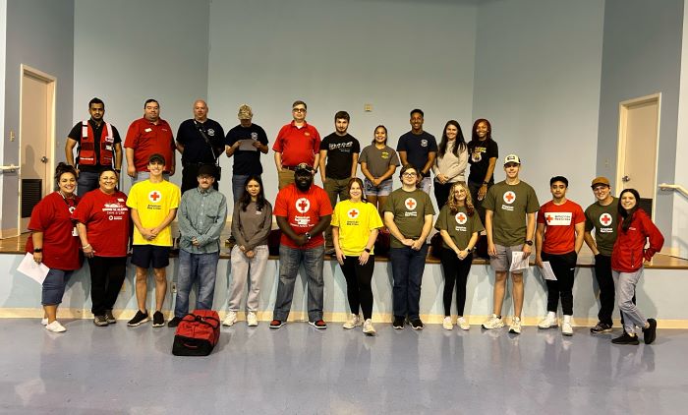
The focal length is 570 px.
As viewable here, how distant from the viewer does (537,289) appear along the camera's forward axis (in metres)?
5.82

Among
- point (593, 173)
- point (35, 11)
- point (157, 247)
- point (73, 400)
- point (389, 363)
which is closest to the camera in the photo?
point (73, 400)

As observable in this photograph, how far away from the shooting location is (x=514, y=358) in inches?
184

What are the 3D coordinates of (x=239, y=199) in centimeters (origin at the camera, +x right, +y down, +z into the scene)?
(-99, -8, 539)

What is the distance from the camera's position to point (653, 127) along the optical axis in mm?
7316

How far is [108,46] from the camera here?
314 inches

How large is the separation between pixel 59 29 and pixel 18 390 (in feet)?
17.5

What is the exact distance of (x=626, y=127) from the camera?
7914 mm

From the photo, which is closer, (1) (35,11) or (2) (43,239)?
(2) (43,239)

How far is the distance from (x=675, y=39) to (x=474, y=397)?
216 inches

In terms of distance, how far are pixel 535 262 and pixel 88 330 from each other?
4.27 meters

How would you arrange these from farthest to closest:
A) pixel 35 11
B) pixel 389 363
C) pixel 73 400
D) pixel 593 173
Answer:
pixel 593 173 → pixel 35 11 → pixel 389 363 → pixel 73 400

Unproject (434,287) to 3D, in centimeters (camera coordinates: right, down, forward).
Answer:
(92, 81, 574)

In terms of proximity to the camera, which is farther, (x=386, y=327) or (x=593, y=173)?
(x=593, y=173)

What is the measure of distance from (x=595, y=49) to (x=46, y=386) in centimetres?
822

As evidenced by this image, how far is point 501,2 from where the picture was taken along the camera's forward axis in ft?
31.6

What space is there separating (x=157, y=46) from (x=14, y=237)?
3653mm

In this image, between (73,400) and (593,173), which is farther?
(593,173)

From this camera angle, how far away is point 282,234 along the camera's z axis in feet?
17.7

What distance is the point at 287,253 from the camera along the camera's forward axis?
17.6 ft

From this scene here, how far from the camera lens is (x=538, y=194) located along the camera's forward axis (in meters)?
9.16

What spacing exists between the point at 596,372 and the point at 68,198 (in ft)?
15.5

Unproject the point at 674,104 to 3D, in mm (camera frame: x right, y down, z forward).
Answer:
(3981, -1236, 6855)
